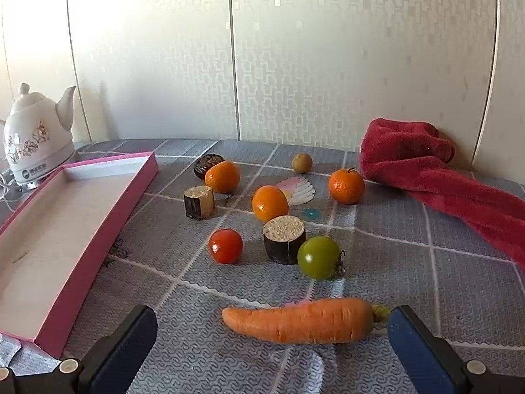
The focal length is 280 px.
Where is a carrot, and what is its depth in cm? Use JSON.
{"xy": [327, 319], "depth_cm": 15.7}
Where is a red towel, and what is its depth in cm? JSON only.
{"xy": [408, 156], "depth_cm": 29.3}
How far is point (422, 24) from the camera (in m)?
0.266
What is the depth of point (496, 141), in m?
0.322
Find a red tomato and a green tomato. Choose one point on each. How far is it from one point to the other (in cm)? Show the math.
Red tomato: at (226, 243), depth ~ 22.3 cm
Green tomato: at (319, 255), depth ~ 20.2 cm
Offset in the image plane ~ 7.2 cm
Depth offset = 22.3 - 20.2 = 2.1 cm
Distance = sqrt(offset in the image plane**2 + depth offset**2) = sqrt(7.2**2 + 2.1**2) = 7.5 cm
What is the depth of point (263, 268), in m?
0.228
